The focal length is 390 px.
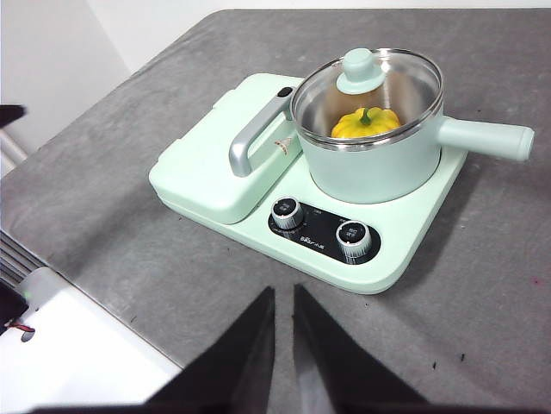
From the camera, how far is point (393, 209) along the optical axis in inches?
16.47

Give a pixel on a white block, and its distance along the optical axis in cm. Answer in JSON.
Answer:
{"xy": [78, 346], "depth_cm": 47.8}

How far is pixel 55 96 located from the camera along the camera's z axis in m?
1.387

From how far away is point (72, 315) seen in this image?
0.513 m

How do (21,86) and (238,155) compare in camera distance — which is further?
(21,86)

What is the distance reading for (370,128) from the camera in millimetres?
435

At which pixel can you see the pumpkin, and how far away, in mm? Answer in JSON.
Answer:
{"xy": [366, 123], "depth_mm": 441}

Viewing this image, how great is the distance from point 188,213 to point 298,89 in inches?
8.36

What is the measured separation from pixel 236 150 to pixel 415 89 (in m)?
0.209

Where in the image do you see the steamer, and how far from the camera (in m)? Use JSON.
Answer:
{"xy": [370, 177], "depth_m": 0.400}

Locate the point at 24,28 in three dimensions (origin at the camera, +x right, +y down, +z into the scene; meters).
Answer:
(-0.831, -0.572, 1.247)

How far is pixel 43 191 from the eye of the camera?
2.399ft

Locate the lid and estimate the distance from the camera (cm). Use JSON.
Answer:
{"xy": [405, 86], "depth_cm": 42.9}

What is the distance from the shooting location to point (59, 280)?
0.562 m

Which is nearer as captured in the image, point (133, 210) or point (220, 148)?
point (220, 148)

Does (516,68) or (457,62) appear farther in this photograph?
(457,62)

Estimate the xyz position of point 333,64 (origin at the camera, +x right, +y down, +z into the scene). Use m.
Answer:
(0.058, -0.161, 0.443)

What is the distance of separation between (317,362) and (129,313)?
470 mm

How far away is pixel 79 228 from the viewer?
629mm

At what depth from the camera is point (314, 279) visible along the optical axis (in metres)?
0.449
